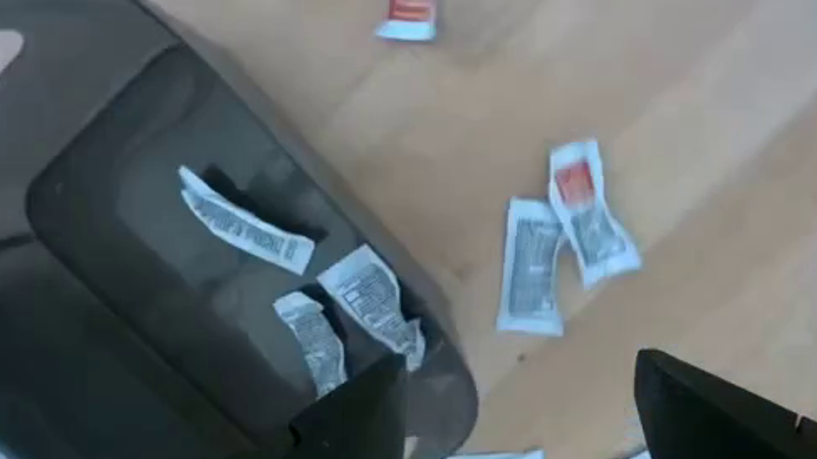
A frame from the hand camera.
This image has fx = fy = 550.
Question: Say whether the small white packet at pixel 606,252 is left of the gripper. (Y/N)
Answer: N.

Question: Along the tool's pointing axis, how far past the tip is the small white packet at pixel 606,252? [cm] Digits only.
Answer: 13.7

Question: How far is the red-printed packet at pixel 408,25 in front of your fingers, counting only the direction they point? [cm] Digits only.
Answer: 14.4

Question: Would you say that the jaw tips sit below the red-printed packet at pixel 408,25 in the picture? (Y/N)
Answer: Y.

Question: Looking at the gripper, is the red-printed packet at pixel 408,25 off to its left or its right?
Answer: left

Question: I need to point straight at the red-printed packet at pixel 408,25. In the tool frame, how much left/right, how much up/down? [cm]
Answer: 3.5 left / 7.6 up

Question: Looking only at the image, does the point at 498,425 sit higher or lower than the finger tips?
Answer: Lower.

